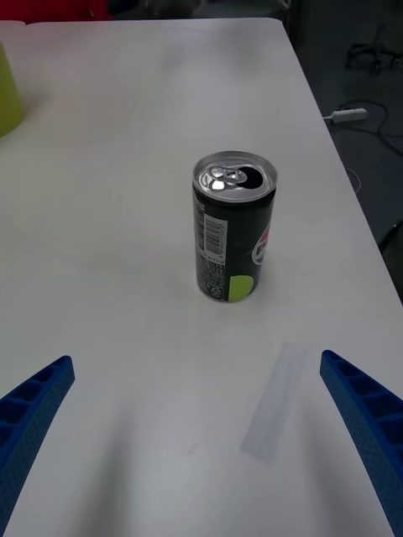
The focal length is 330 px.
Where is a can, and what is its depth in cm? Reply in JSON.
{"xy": [232, 204], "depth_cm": 18.8}
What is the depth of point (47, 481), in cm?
18.5
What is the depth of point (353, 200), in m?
0.338
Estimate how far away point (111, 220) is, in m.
0.327
